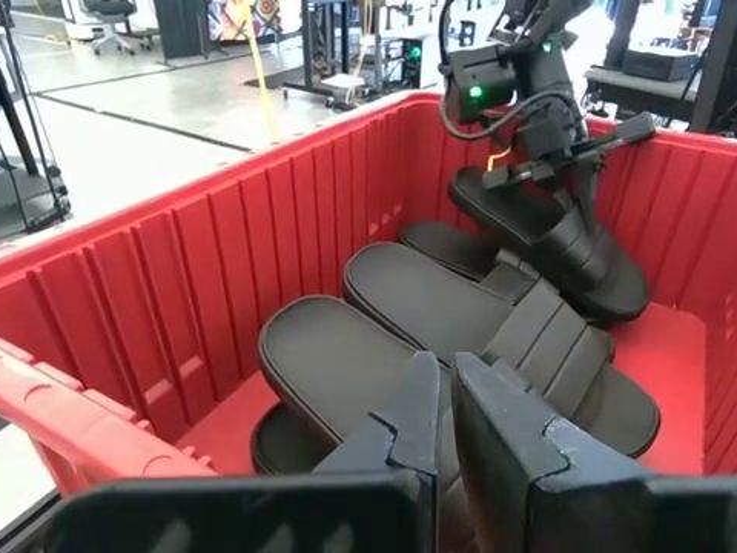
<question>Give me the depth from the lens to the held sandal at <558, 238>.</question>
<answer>Approximately 52.3 cm.</answer>
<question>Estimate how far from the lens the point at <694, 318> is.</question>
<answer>I'd say 56.2 cm.</answer>
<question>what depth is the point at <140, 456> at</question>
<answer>Depth: 18.0 cm.</answer>
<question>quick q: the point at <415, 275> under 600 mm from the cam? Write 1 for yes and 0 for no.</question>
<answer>1</answer>
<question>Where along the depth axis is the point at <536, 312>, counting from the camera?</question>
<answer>37.0 cm.</answer>
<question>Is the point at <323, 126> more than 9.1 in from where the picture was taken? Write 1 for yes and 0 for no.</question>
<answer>1</answer>
